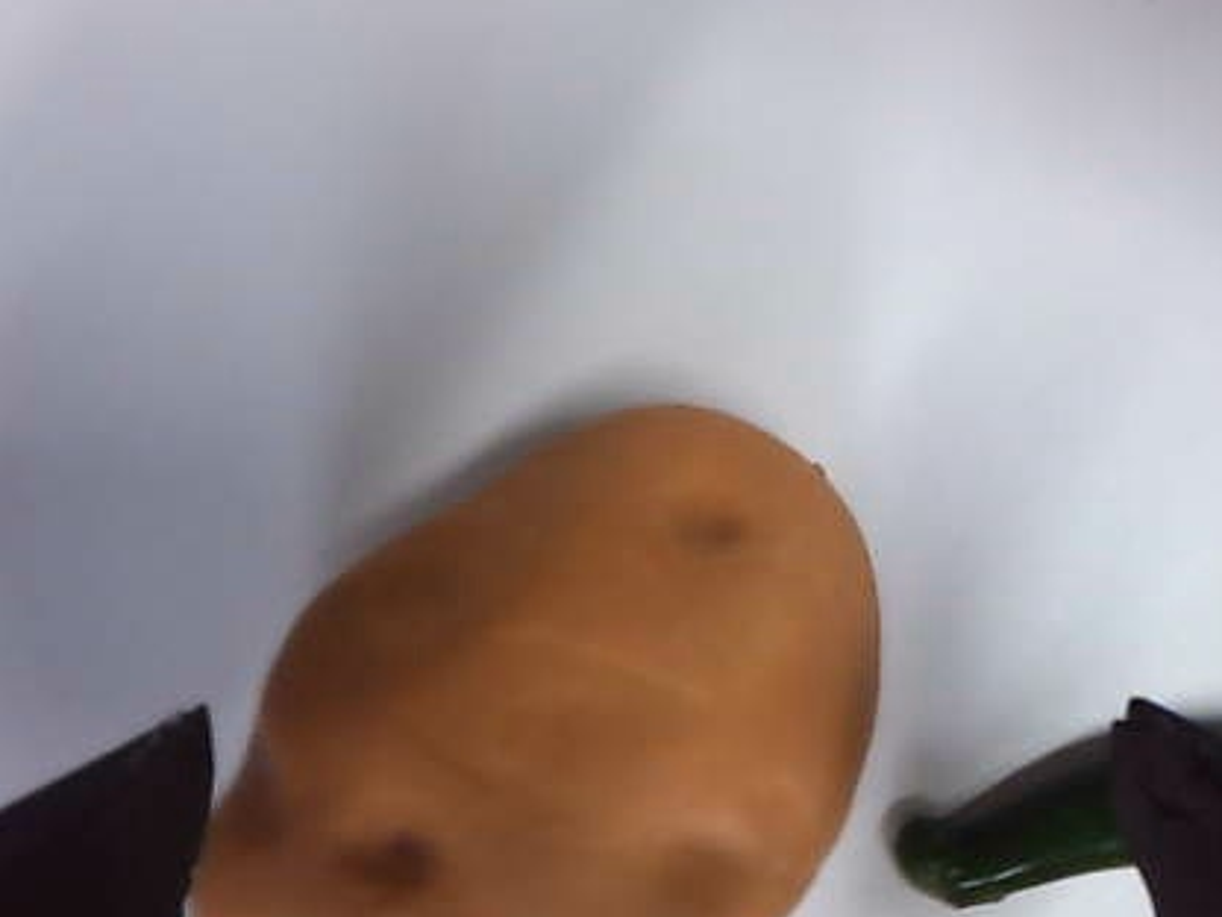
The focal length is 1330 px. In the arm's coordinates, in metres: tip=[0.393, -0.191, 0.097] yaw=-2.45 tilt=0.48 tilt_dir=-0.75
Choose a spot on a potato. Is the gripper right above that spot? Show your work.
Potato: at (544, 739)
Going straight down, the gripper lands at: (675, 742)
Error right in the image ≈ -0.014 m
Error up in the image ≈ 0.000 m
Image right, in the arm's axes = (cos(yaw), sin(yaw)) = (cos(-2.45), sin(-2.45)) = (-0.770, -0.638)
Image up, in the arm's axes = (-sin(yaw), cos(yaw)) = (0.638, -0.770)
Move = error right · image right + error up · image up = -0.014 · (-0.770, -0.638) + 0.000 · (0.638, -0.770) = (0.011, 0.009) m
Target = tip + move = (0.393, -0.191) + (0.011, 0.009) = (0.404, -0.182) m
Distance to move = √(0.011² + 0.009²) = 0.014 m
Lined up (within 0.02 m)? 0.014 < 0.02, so yes
